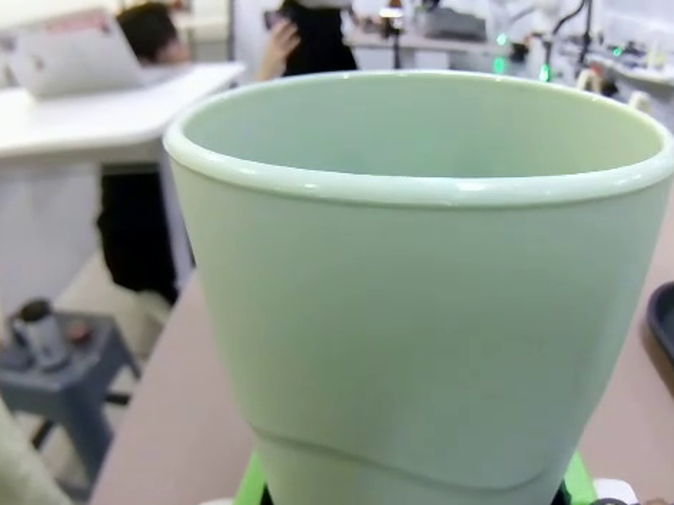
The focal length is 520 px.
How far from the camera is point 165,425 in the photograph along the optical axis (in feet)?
0.755

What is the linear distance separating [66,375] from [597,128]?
1.022m

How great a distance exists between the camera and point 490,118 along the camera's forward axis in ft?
0.367

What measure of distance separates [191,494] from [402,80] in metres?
0.179

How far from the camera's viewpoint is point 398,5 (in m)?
2.228

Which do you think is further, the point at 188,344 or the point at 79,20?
the point at 79,20

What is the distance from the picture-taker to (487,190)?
49mm

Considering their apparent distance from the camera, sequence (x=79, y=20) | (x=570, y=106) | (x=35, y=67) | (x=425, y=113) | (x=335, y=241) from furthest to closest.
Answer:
(x=35, y=67), (x=79, y=20), (x=425, y=113), (x=570, y=106), (x=335, y=241)

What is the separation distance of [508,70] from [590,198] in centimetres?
260.3

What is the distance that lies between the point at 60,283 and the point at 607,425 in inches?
80.01

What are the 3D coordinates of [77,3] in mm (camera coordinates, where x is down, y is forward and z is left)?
(-2151, 3714, 2229)

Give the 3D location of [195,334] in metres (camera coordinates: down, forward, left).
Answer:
(0.046, 0.289, 0.082)

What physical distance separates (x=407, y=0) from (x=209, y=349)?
97.62 inches

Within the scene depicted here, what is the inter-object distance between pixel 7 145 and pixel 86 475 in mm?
704

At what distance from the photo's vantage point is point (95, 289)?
1835mm

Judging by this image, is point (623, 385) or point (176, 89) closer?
point (623, 385)

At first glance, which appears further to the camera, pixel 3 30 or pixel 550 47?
pixel 550 47

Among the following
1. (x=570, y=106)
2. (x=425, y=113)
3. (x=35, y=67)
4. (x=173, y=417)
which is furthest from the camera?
(x=35, y=67)

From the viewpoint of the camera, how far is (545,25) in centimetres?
176.3

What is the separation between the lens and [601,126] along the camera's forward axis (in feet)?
0.293

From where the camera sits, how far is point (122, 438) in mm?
220

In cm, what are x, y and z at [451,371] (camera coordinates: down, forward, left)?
(1.4, 6.0, -1.4)

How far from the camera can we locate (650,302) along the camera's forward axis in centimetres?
28.8
